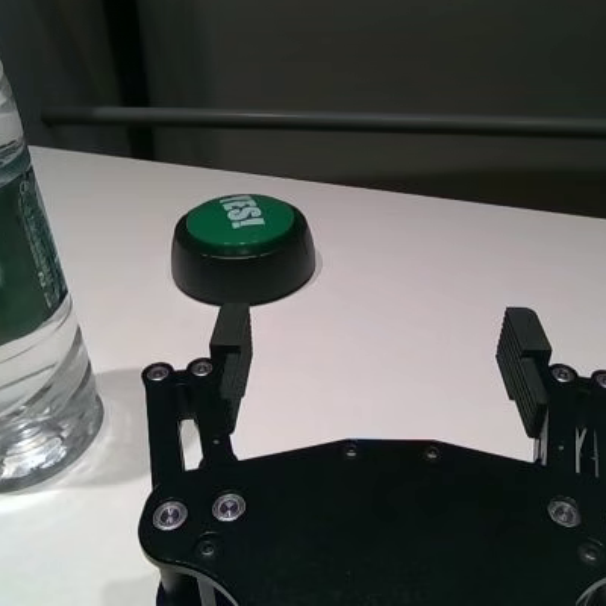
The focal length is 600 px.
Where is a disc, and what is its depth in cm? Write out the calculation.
Location: (244, 247)
Edges: (171, 249), (314, 249)
Size in the image = 314 − 171 = 143 px
True size ≈ 8.1 cm
Distance from the camera = focal length × true size ÷ size in the image = 600 × 8.1 ÷ 143 = 34.0 cm
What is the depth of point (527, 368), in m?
0.148
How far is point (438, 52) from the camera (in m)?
0.809
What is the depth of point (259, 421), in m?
0.259
